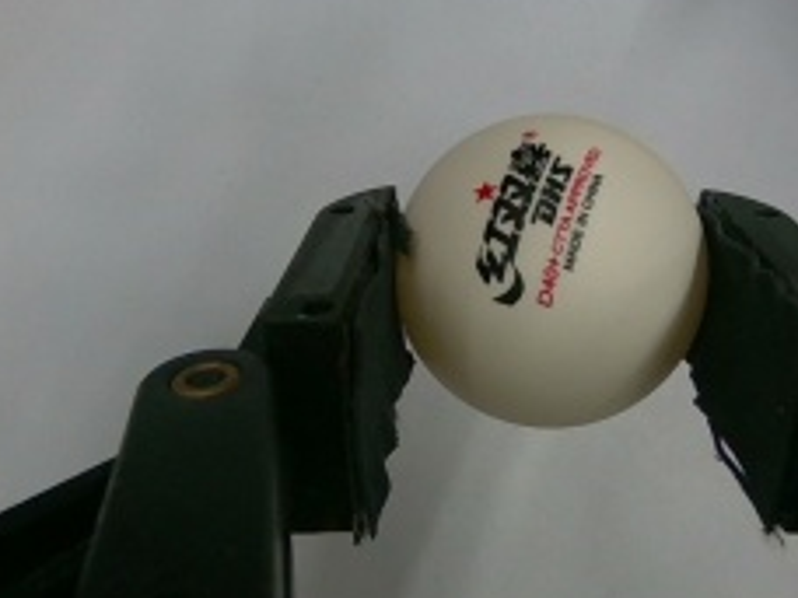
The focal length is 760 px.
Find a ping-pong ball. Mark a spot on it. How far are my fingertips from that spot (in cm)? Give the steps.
Where the fingertips would meet: at (545, 271), depth ≈ 11.2 cm
Ping-pong ball: at (554, 257), depth ≈ 7.5 cm
Ahead = object depth - fingertip depth = 7.5 - 11.2 = -3.7 cm
Right of the fingertips ≈ -0.3 cm
Down from the fingertips ≈ -0.4 cm
Straight-line distance = √(ahead² + right² + down²) = √((-3.7)² + (-0.3)² + (-0.4)²) = 3.7 cm
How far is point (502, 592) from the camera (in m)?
0.16
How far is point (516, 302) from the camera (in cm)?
7.5
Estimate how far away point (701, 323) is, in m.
0.09
